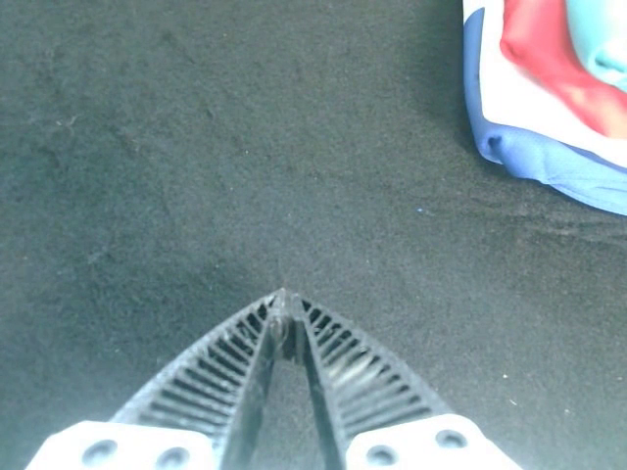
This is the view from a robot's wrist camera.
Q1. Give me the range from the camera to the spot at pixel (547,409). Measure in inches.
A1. 6.6 inches

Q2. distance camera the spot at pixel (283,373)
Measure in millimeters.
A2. 154 millimeters

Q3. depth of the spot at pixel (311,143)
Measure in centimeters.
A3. 20.1 centimeters

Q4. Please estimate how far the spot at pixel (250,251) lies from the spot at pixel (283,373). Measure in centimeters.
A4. 5.0 centimeters

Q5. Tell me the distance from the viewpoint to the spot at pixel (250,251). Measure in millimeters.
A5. 177 millimeters

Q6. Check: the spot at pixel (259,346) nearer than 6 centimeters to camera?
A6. no

